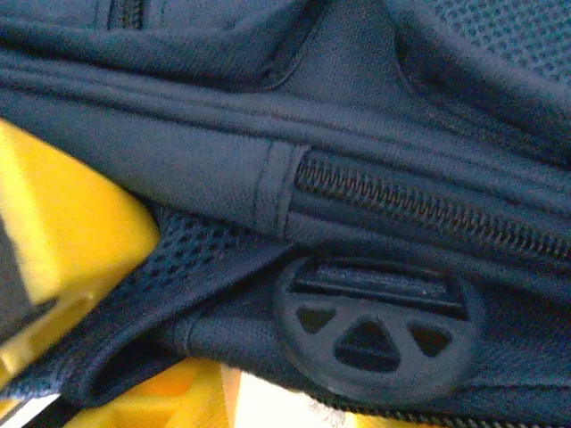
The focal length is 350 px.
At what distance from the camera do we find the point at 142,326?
0.215ft

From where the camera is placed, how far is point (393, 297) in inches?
2.54

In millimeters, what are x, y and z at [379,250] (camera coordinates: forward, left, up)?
(74, -20, -8)

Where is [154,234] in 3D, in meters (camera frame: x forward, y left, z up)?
(0.081, 0.031, -0.005)

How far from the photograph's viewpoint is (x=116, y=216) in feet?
0.23

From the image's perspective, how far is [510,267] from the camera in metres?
0.07

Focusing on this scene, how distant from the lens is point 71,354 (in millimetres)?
61

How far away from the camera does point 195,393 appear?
62 mm

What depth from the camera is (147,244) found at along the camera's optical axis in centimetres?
7.6

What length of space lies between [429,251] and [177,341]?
5.3 centimetres

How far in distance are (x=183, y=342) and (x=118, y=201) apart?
0.107 feet

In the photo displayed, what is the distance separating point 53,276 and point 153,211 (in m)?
0.03

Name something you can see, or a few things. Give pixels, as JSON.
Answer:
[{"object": "mesh strap", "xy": [188, 259]}, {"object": "round black buckle", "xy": [375, 331]}]

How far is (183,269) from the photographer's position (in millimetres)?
75
